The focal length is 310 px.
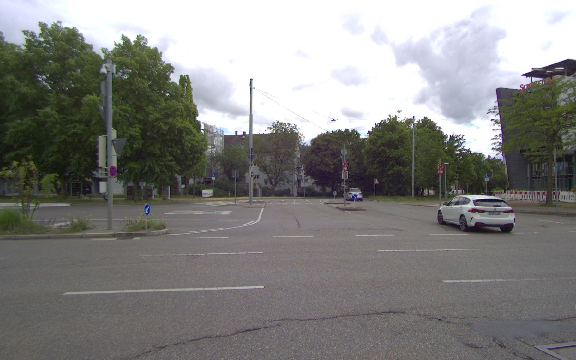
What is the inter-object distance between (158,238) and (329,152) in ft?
157

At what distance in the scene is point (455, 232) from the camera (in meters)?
11.8

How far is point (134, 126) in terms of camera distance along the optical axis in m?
25.3

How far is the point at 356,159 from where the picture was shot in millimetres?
68516

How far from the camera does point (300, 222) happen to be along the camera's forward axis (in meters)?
15.1

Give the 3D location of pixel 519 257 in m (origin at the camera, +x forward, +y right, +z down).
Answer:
(7.22, 5.40, 1.73)

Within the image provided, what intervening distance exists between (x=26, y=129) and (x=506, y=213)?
1318 inches

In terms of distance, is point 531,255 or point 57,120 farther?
point 57,120

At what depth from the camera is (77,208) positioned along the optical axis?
20.4 meters

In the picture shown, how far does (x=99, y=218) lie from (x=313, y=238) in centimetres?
1133

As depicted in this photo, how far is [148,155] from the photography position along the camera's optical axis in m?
27.2

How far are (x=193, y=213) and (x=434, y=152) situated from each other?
29.4 m

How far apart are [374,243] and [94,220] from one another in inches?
507

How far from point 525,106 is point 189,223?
2805cm

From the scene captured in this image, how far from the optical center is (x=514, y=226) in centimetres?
1170

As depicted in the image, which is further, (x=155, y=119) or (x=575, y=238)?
(x=155, y=119)

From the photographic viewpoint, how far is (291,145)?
2546 inches

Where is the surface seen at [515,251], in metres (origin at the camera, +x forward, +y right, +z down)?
(8.02, 5.90, 1.77)

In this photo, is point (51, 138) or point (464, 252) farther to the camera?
point (51, 138)

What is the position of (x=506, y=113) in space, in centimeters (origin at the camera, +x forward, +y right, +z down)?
(2610, 1842, -534)

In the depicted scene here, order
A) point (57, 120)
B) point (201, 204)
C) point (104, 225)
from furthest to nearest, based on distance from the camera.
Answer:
point (57, 120) > point (201, 204) > point (104, 225)

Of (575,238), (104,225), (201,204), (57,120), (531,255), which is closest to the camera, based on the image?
(531,255)

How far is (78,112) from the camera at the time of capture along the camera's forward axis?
26842 millimetres
